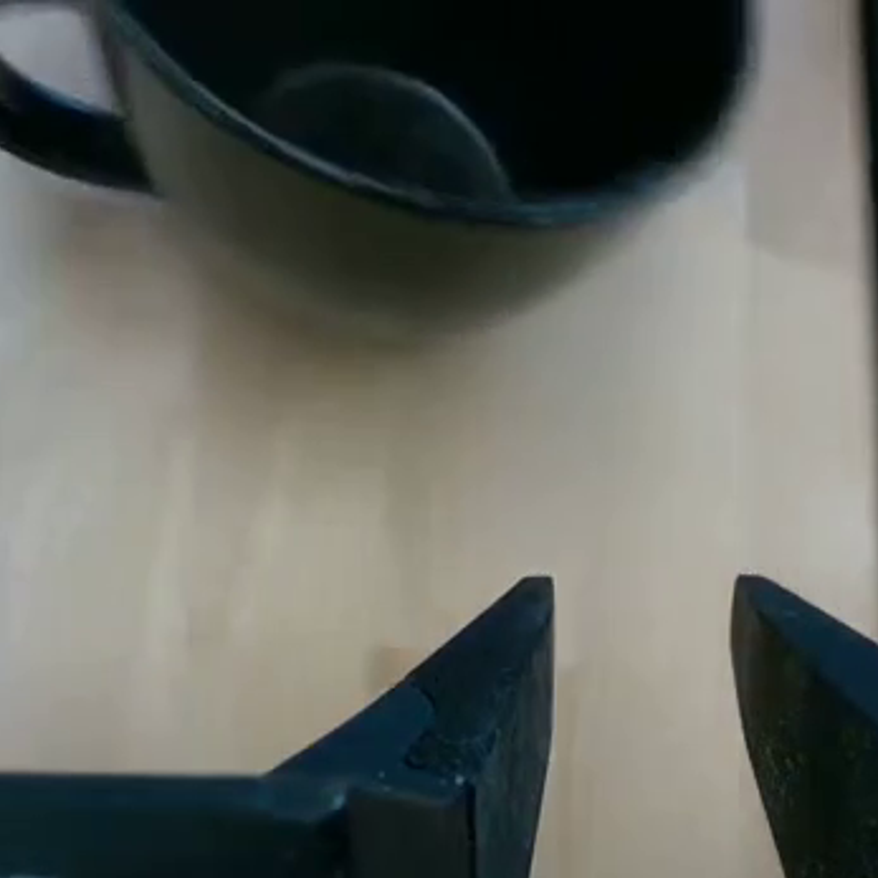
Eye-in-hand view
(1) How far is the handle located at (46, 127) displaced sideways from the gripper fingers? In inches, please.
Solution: left: 4.2in
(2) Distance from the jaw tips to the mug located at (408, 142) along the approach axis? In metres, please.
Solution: 0.129m
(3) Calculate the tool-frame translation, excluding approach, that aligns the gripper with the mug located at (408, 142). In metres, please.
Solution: left: 0.050m; up: 0.061m
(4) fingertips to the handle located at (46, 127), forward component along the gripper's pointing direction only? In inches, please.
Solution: 2.7in
